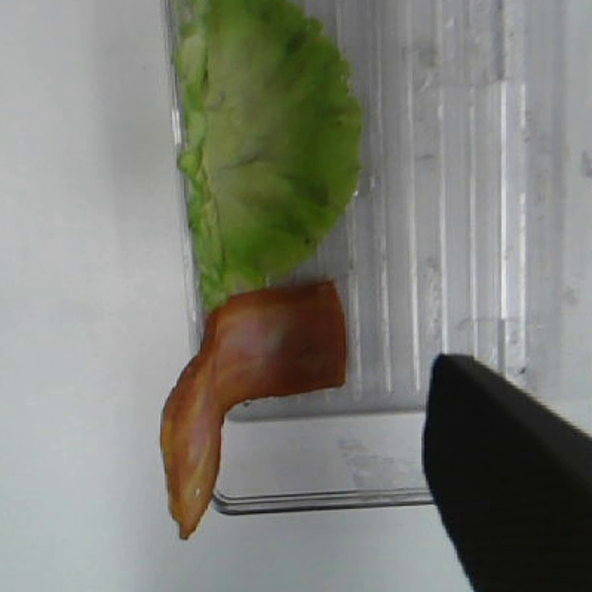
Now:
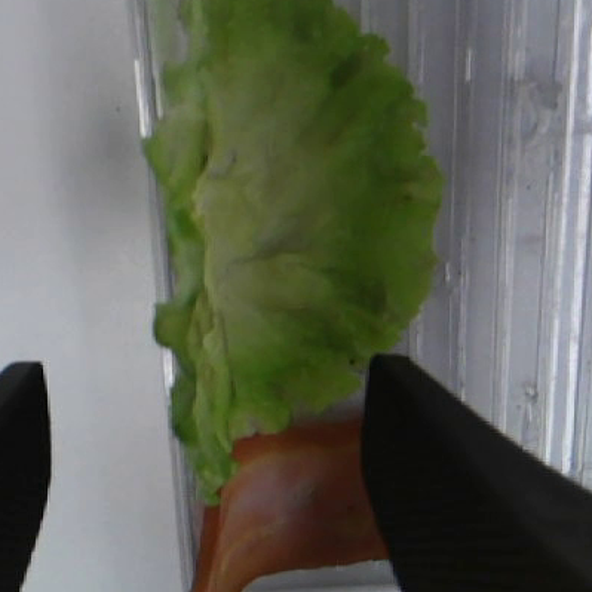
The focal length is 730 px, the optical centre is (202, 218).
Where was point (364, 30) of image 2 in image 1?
[306, 15]
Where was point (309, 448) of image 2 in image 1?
[278, 306]
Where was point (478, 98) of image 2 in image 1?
[383, 61]
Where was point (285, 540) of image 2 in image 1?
[263, 374]
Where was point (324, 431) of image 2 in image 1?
[288, 294]
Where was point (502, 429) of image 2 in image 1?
[414, 291]
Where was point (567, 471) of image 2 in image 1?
[461, 326]
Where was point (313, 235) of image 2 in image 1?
[277, 150]
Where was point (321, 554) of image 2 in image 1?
[288, 385]
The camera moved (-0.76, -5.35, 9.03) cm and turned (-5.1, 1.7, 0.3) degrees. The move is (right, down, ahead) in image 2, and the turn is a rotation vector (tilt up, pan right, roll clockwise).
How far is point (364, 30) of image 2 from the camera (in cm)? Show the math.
In image 1: (306, 15)
Lens distortion: small
Corrected for the turn = (306, 15) rotated by (5.1, -1.7, -0.3) degrees = (285, -57)
Parallax in y = -57 − 30 = -87 px
Pixels from centre = -57 − 218 = -275 px
Depth = (focal length × move down − pixels from centre × move ahead) / parallax = (730 × (-5.35) − (-275) × 9.03) / (-87) = (-3905.5 − (-2483.25)) / (-87) = -1422.25 / (-87) = 16.3 cm
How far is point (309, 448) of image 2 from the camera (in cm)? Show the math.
In image 1: (278, 306)
Lens distortion: small
Corrected for the turn = (278, 306) rotated by (5.1, -1.7, -0.3) degrees = (256, 240)
Parallax in y = 240 − 448 = -208 px
Pixels from centre = 240 − 218 = 22 px
Depth = (focal length × move down − pixels from centre × move ahead) / parallax = (730 × (-5.35) − 22 × 9.03) / (-208) = (-3905.5 − 198.66) / (-208) = -4104.16 / (-208) = 19.7 cm
